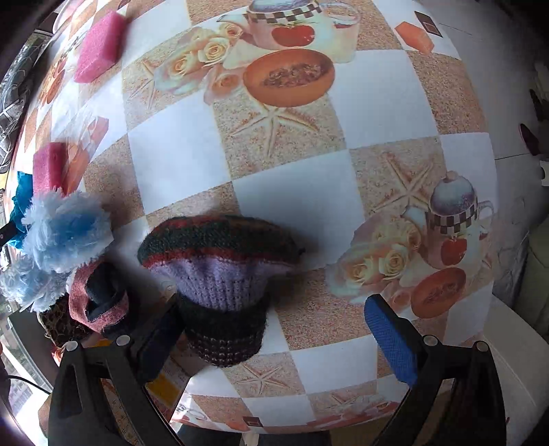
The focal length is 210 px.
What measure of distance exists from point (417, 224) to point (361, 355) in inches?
4.16

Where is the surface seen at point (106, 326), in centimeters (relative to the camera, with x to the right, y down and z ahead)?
(-12.1, 6.6, 10.4)

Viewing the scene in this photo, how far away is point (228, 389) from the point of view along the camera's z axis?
6.31 inches

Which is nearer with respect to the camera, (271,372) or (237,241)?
(237,241)

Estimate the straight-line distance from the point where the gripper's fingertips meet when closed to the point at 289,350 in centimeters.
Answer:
5.1

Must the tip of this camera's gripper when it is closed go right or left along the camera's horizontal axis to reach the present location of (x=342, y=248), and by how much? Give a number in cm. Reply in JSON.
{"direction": "right", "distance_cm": 3.6}

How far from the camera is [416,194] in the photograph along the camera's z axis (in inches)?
4.09

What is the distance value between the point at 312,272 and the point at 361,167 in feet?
0.217

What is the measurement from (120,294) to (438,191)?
216 mm

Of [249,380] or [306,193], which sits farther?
[249,380]

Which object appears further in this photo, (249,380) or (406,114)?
(249,380)

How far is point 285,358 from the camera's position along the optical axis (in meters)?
0.142

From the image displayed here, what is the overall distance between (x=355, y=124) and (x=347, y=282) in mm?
92

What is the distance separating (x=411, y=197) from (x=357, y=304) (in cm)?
7.5

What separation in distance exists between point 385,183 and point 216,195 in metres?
0.095

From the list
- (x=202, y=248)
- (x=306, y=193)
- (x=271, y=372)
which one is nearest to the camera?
(x=202, y=248)

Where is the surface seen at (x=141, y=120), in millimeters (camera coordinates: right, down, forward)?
(-91, -76, 105)

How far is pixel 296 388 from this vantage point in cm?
15.1

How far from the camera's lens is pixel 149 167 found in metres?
0.113

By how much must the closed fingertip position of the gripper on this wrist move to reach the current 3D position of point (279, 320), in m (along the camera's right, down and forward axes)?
(0.001, 0.021, 0.004)

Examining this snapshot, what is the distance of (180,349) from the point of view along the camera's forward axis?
5.95 inches

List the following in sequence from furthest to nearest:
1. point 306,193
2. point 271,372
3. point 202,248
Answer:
point 271,372 > point 306,193 > point 202,248

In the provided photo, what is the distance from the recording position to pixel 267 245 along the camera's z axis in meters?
0.094

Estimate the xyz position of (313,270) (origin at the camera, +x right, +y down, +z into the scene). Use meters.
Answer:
(0.021, 0.021, 0.122)

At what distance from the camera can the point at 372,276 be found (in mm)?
119

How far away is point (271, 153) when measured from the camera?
0.107 m

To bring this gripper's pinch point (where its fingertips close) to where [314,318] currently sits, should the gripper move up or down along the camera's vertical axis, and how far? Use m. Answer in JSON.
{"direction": "down", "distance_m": 0.019}
